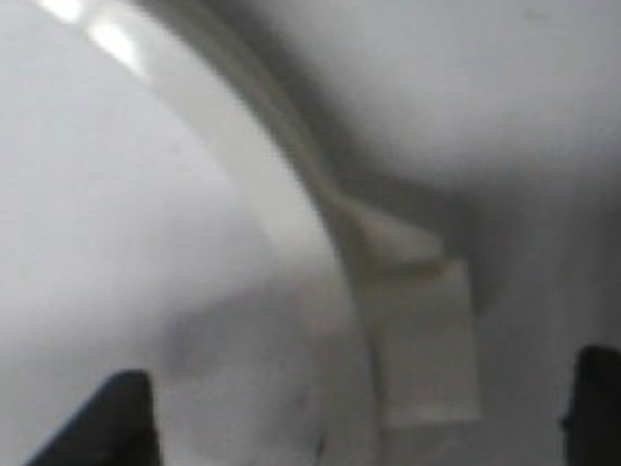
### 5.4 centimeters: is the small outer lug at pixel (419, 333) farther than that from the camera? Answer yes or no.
yes

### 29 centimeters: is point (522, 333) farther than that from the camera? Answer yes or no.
no

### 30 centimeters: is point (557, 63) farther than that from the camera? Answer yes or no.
no

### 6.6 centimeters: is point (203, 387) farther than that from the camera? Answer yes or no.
yes

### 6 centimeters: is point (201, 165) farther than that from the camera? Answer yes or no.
yes

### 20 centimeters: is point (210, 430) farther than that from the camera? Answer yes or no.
no

